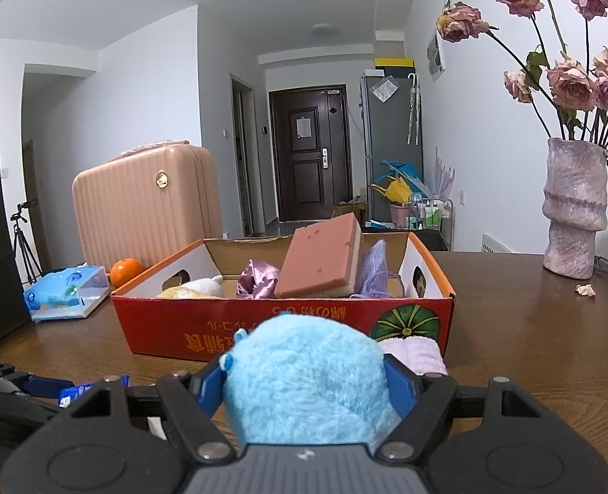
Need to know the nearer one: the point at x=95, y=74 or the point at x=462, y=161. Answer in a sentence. Between the point at x=462, y=161 and the point at x=95, y=74, the nearer to the camera turns out to be the point at x=462, y=161.
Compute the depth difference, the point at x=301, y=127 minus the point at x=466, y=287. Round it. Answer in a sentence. Depth-wise, the point at x=301, y=127 exceeds the point at x=466, y=287 by 4.1 metres.
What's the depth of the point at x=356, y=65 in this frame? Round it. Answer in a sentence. The distance from the camera to the point at x=356, y=65 is 4.0 metres.
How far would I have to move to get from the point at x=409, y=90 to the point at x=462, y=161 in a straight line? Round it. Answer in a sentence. The distance separating the point at x=409, y=90 and the point at x=462, y=161 is roughly 1.4 metres.
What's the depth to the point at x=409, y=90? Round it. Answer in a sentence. From the lens, the point at x=409, y=90 is about 2.6 metres away.
